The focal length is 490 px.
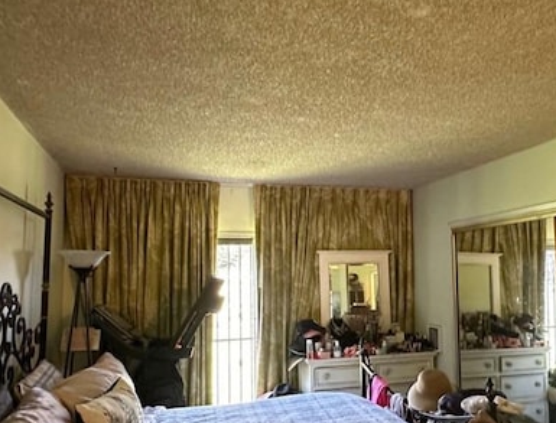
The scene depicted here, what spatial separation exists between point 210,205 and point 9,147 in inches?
77.9

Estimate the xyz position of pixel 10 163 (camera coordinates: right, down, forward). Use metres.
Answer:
(-1.31, -0.23, 2.55)

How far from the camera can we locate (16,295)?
261 cm

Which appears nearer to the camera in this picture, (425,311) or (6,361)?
(6,361)

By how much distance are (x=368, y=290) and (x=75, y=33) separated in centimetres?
353

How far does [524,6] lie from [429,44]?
0.35 meters

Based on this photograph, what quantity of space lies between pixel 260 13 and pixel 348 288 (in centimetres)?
336

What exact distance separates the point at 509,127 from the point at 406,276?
7.46ft

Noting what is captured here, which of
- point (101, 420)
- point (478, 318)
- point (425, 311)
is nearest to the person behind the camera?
point (101, 420)

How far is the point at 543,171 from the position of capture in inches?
118

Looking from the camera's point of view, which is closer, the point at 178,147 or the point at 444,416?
the point at 444,416

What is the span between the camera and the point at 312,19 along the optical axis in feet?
5.28

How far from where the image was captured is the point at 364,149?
3.24m

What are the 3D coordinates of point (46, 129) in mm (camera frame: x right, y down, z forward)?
(-1272, -452, 2847)

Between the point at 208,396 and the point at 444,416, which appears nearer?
the point at 444,416

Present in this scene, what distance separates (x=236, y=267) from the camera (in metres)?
4.54

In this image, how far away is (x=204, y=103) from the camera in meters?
2.40

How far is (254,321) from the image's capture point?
4429 millimetres

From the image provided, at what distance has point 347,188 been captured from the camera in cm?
469

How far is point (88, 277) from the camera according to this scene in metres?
4.03

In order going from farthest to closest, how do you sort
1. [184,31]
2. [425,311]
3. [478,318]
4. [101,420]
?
[425,311] > [478,318] > [101,420] > [184,31]

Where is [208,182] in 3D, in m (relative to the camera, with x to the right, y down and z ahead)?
(-0.60, -0.25, 4.35)

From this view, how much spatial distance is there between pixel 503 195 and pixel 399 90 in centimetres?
168
